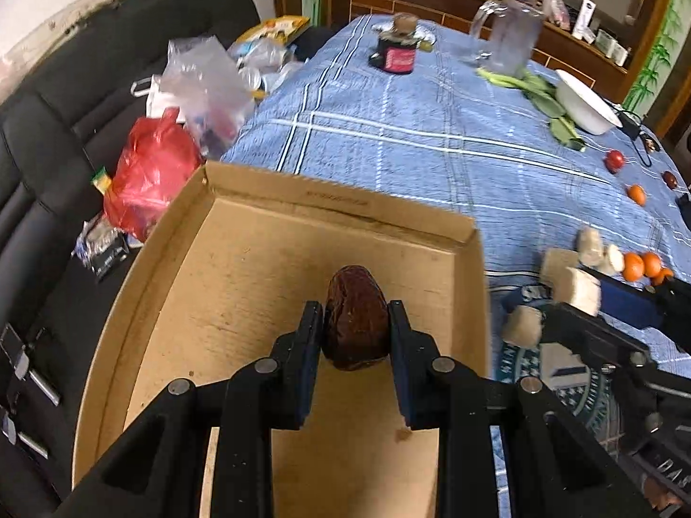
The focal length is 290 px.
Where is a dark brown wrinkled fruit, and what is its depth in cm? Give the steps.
Position in the image: (356, 321)
Endpoints: (323, 318), (389, 318)
Apparent size = 389 - 323 = 66 px
Physical size: about 2.6 cm
Distance from the camera = focal length * physical size / apparent size = 290 * 2.6 / 66 = 11.4 cm
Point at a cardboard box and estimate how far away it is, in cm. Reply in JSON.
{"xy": [242, 274], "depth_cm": 18.3}
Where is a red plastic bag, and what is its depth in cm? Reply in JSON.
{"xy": [151, 169], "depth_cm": 45.2}
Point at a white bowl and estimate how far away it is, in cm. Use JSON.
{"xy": [586, 105], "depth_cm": 31.6}
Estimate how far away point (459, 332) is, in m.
0.174
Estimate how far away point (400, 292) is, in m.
0.191
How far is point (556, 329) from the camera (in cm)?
9.9
